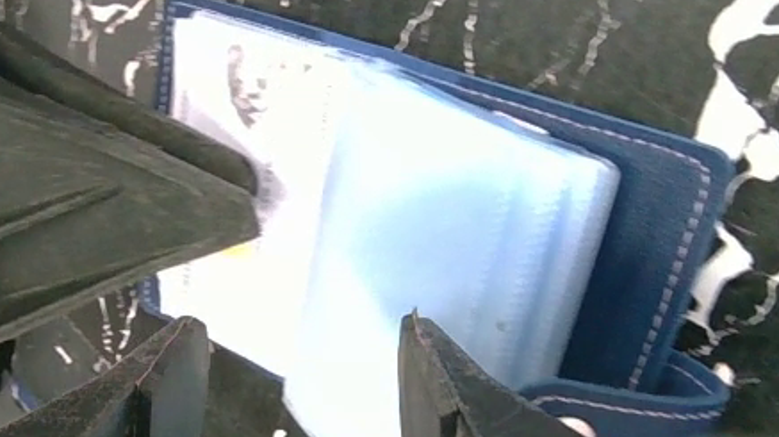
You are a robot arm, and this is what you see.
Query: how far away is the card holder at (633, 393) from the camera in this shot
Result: 137 mm.
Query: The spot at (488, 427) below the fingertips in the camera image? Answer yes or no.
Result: Yes.
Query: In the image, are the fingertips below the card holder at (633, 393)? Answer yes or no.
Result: No.
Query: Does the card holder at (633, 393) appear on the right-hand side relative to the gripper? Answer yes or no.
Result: Yes.
